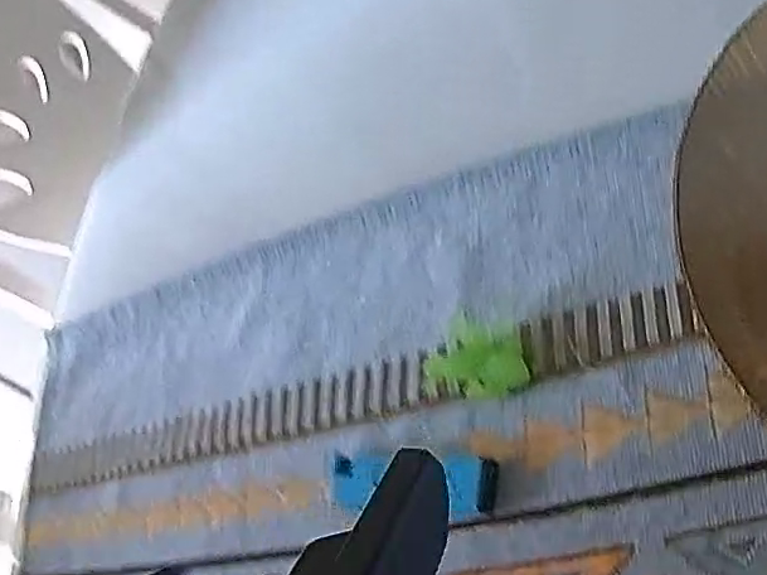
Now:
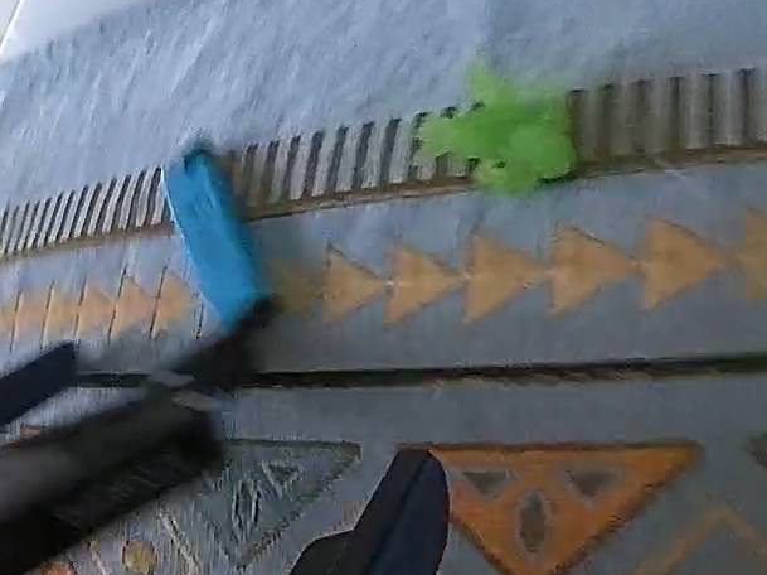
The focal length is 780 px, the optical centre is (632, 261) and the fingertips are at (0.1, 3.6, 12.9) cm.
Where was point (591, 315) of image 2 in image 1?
[553, 473]
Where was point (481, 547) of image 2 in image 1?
out of view
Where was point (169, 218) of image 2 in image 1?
[244, 440]
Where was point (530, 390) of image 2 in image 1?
[520, 528]
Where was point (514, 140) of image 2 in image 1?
[488, 365]
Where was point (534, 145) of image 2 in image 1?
[502, 367]
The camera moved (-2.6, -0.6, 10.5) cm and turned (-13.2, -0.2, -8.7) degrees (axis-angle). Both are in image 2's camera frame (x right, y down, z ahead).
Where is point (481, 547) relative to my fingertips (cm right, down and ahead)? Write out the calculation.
In image 1: out of view, so can't triangulate
Depth: about 19.2 cm
Right of the camera: about -4.0 cm
Down from the camera: about 7.5 cm
Offset = (right, down, depth) - fingertips = (-4.0, 7.5, 19.2) - (0.1, 3.6, 12.9) = (-4.1, 3.9, 6.3) cm
Would closing now pinch that exact spot? no
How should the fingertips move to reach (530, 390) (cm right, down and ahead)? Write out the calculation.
In image 1: (520, 528)
Lens distortion: too large to triangulate
Depth: about 20.4 cm
Right of the camera = (x - centre x) * depth / focal length = (530 - 632) * 20.4 / 780 = -2.7 cm
Down from the camera = (y - centre y) * depth / focal length = (390 - 261) * 20.4 / 780 = 3.4 cm
Offset = (right, down, depth) - fingertips = (-2.7, 3.4, 20.4) - (0.1, 3.6, 12.9) = (-2.8, -0.2, 7.5) cm
Would closing now pinch that exact spot? no
